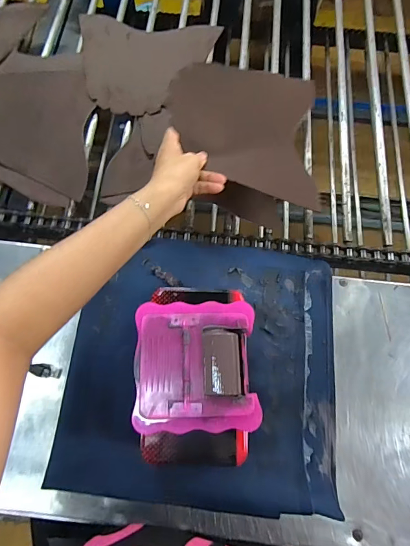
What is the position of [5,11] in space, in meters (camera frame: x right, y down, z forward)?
(-0.366, -0.480, 0.629)

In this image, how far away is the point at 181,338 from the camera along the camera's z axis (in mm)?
329

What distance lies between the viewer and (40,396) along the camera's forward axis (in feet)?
1.42

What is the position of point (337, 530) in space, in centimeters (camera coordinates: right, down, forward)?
(13.8, 26.8, 41.1)

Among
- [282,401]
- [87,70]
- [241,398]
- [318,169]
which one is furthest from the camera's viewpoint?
[318,169]

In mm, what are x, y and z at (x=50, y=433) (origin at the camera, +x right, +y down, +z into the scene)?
(-175, 179, 424)

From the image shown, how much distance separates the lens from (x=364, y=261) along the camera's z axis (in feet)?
1.70

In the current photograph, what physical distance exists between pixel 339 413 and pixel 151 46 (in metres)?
0.63

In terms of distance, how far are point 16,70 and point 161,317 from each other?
533 millimetres

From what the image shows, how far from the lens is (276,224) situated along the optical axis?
52.7cm

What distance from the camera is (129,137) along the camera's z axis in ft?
1.83

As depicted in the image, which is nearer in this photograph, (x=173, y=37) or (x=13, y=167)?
(x=13, y=167)

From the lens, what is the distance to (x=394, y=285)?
490 mm

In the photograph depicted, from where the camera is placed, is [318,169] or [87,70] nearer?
[87,70]

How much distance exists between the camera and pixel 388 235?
0.53m

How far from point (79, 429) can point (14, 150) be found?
40.6 centimetres

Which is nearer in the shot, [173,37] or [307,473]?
[307,473]

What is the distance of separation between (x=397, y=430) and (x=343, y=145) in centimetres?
40.3

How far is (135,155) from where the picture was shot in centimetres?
54.7

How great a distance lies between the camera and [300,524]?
409 millimetres

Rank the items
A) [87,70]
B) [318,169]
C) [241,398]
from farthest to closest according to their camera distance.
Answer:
[318,169]
[87,70]
[241,398]

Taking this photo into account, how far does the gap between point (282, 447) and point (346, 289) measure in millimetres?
208

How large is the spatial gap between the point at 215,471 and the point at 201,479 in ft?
0.06
